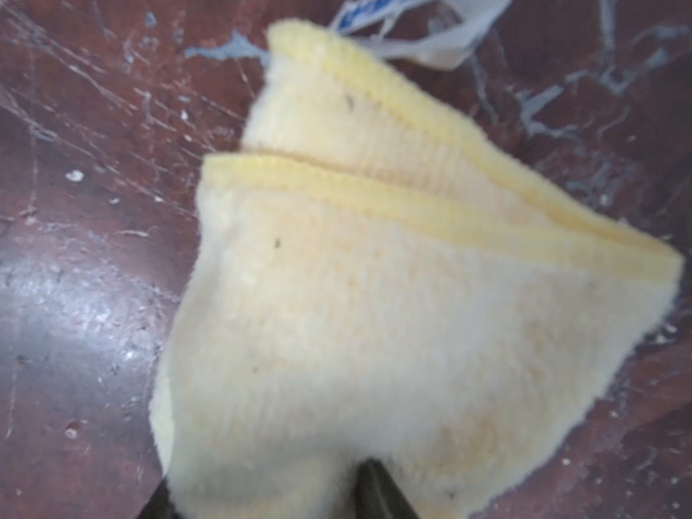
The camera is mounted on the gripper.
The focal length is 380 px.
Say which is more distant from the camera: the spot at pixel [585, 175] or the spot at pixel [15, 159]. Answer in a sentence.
Of the spot at pixel [585, 175] and the spot at pixel [15, 159], the one with the larger depth is the spot at pixel [585, 175].

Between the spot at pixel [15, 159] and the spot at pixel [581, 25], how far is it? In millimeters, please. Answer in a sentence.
The actual distance between the spot at pixel [581, 25] and the spot at pixel [15, 159] is close to 136 mm.

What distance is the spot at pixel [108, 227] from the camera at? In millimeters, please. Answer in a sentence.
The depth of the spot at pixel [108, 227] is 84 mm.

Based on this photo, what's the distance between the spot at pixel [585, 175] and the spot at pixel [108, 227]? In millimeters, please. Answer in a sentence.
The segment joining the spot at pixel [585, 175] and the spot at pixel [108, 227] has a length of 120 mm.

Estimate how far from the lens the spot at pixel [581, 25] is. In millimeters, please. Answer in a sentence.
Along the camera's viewing axis, the spot at pixel [581, 25] is 100 mm out.

